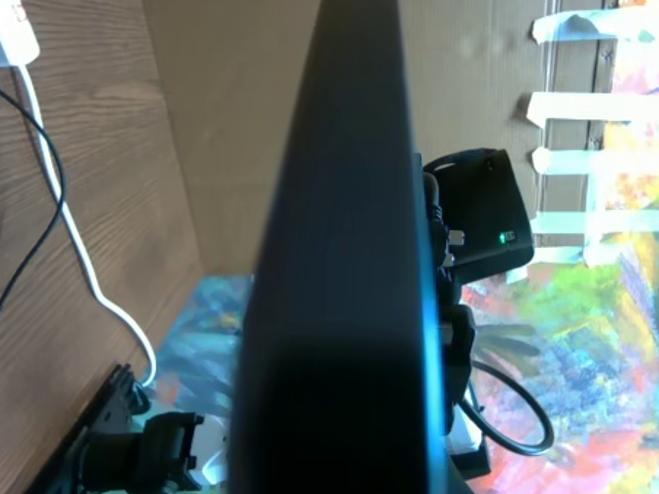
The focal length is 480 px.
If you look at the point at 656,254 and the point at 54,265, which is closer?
the point at 54,265

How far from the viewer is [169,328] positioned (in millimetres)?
878

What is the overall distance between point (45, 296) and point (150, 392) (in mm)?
254

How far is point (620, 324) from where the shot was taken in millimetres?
1106

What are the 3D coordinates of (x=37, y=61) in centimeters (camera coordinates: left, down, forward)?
(34.8, -22.1, 56.9)

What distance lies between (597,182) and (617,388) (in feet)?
1.865

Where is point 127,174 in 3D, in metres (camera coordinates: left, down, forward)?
(0.323, -0.117, 0.765)

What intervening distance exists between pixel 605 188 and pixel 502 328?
389 millimetres

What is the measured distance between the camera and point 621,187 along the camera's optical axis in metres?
0.972

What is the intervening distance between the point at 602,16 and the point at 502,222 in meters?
0.843

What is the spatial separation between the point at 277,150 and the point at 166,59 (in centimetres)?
26.7

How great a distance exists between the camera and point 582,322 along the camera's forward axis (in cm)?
110.7

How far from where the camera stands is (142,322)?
781mm

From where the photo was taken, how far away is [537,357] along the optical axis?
1153mm

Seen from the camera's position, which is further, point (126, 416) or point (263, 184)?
point (263, 184)

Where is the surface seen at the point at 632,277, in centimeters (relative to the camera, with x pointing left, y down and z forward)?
(-69.2, 7.0, 105.5)

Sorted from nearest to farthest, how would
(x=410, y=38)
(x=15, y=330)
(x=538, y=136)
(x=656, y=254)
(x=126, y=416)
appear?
(x=15, y=330)
(x=126, y=416)
(x=410, y=38)
(x=538, y=136)
(x=656, y=254)

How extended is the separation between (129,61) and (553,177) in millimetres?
835

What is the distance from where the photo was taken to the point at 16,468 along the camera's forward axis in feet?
1.630

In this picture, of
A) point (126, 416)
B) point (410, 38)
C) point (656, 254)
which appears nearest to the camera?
point (126, 416)

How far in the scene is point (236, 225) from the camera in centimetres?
104.0

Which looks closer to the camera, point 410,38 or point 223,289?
point 410,38

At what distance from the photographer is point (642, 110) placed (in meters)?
0.912
